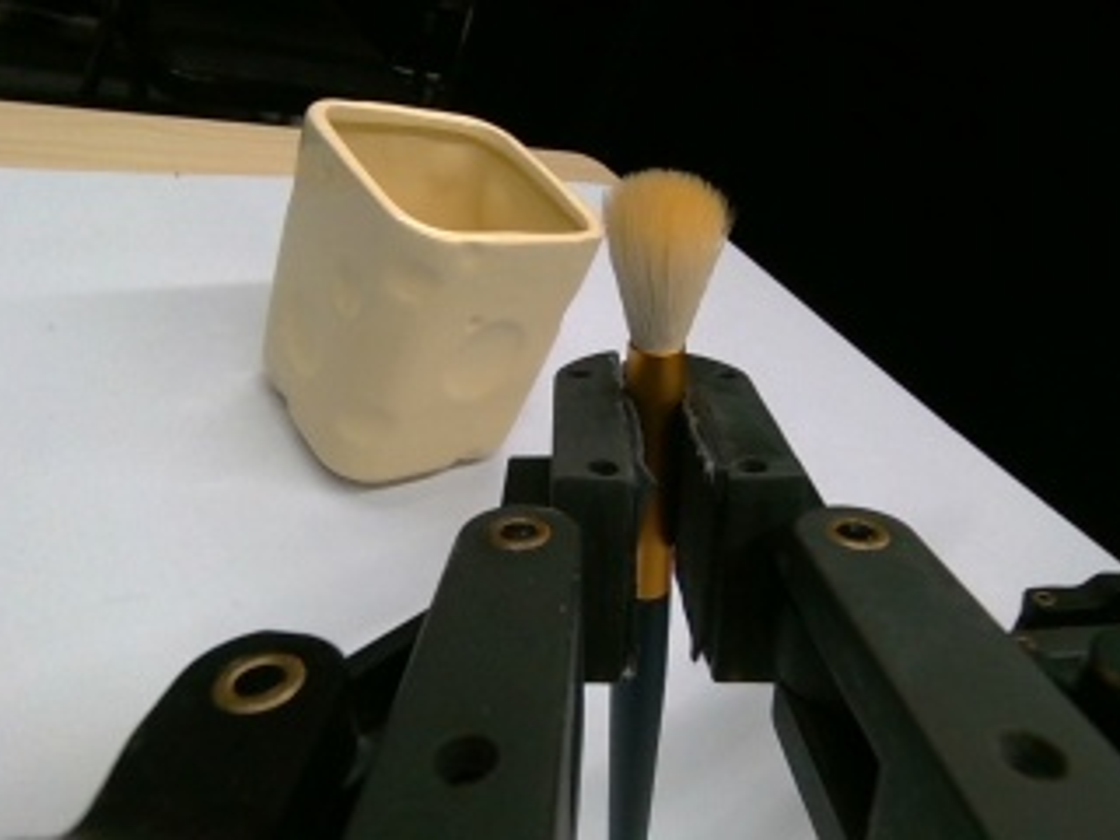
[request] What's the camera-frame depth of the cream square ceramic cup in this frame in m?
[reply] 0.210 metres
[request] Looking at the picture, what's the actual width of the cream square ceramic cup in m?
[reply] 0.096 metres
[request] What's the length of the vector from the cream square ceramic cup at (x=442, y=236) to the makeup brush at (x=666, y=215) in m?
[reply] 0.133 metres
